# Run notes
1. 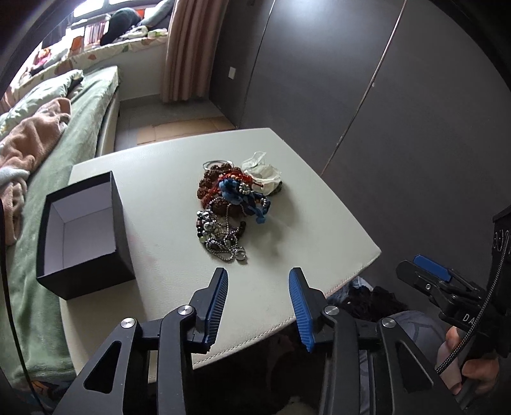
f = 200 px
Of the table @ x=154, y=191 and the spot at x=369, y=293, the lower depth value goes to the table @ x=154, y=191.
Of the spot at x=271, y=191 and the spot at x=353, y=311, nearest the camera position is the spot at x=271, y=191.
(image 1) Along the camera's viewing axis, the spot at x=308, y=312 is 7.9 cm out.
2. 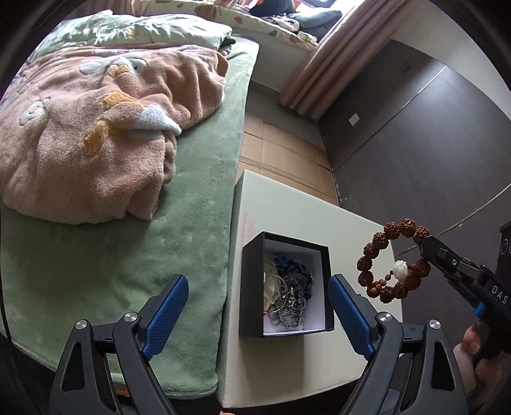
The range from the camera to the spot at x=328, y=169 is 131.4 cm.
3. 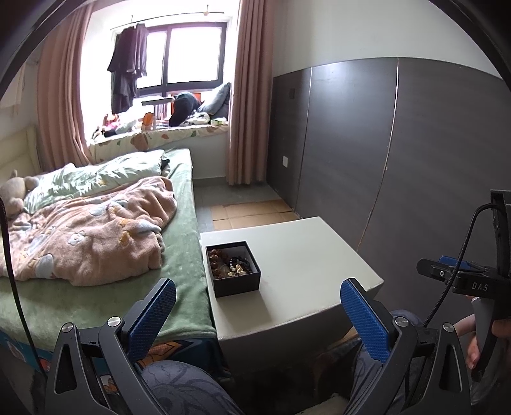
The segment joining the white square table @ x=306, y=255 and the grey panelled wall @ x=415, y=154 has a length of 60.3 cm.
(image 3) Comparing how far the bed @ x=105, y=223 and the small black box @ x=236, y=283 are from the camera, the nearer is the small black box.
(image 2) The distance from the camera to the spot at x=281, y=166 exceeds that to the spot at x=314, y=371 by 87.5 cm.
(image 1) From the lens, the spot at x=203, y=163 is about 29.7 cm away.
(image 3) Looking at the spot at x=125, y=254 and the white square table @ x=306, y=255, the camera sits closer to the spot at x=125, y=254.
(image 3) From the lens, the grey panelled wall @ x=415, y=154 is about 55.1 cm away.
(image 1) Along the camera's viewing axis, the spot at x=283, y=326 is 17.7 cm out.
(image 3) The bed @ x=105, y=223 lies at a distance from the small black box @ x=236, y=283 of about 45.2 cm.
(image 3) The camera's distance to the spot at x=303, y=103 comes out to 123.1 cm.
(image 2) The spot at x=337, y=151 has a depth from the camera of 129.3 cm.
